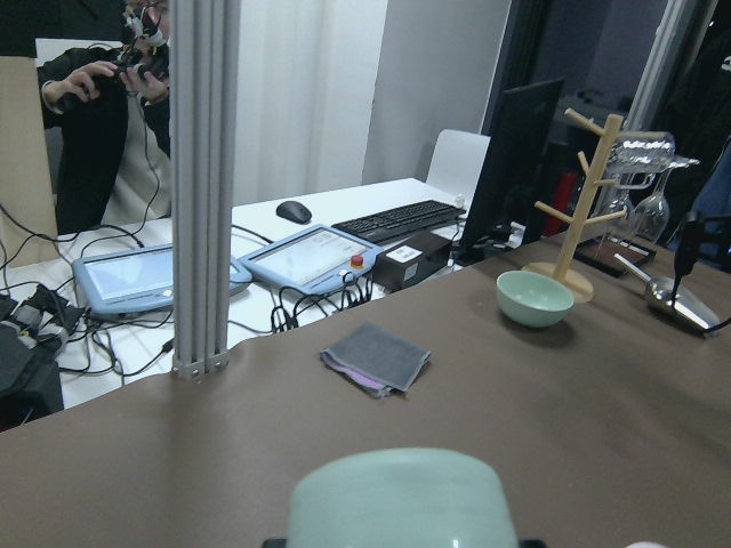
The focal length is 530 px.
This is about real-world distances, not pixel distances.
**What's the as-the-crow-flies distance from the spot at pixel (19,49) to the spot at pixel (35,335)?**
510 millimetres.

**What's the as-the-crow-flies distance from the spot at pixel (273,287) to the spot at pixel (568,241)?**
607 millimetres.

**What's the as-the-crow-flies distance from the spot at pixel (442,293) to the spot at pixel (310,217)?**
586 millimetres.

**Nearer to camera: the spot at pixel (335,129), or the spot at pixel (442,293)?**
The spot at pixel (442,293).

**What's the depth of the spot at pixel (19,49) in this frame?**
932 millimetres.

